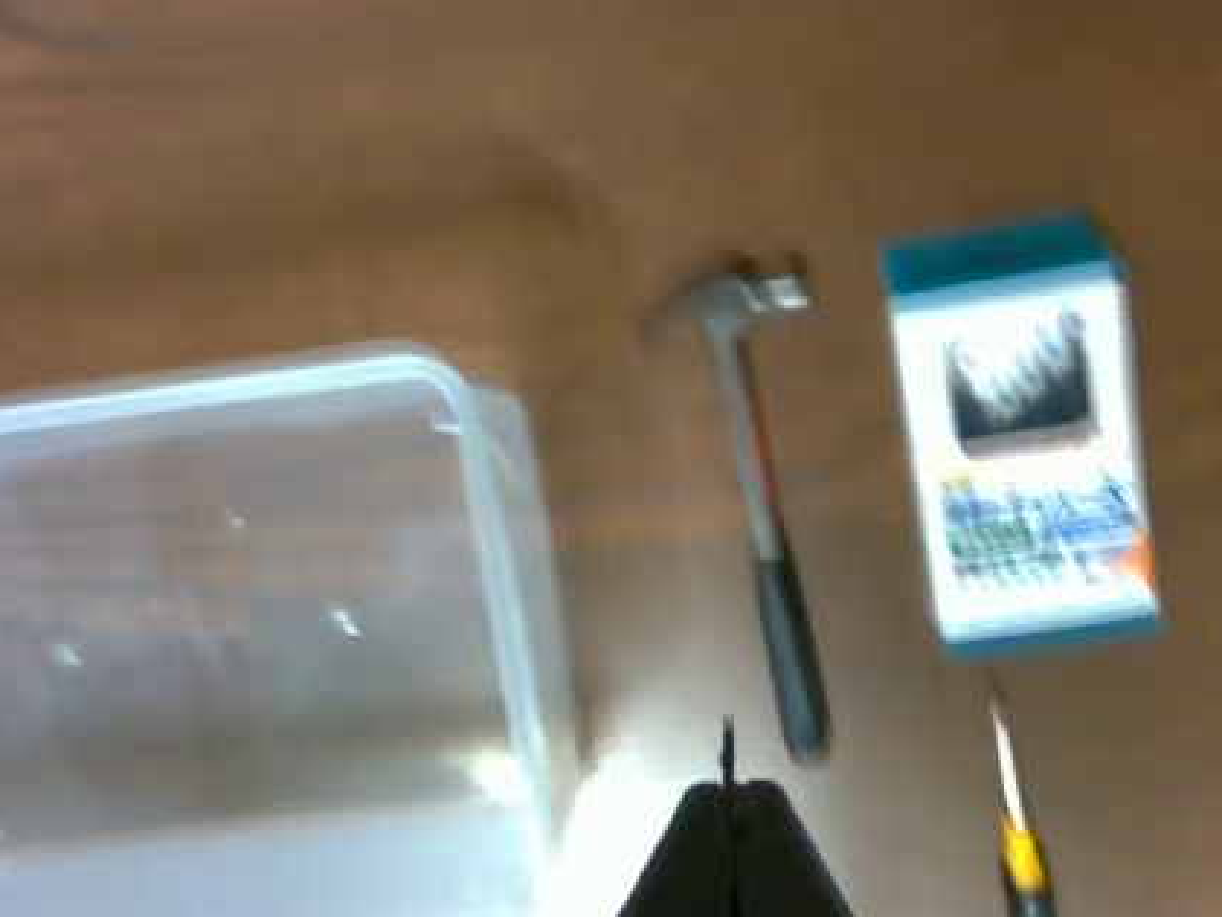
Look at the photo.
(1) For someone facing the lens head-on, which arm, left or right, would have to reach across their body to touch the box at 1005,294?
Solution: right
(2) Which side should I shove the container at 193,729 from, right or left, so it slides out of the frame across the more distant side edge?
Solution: left
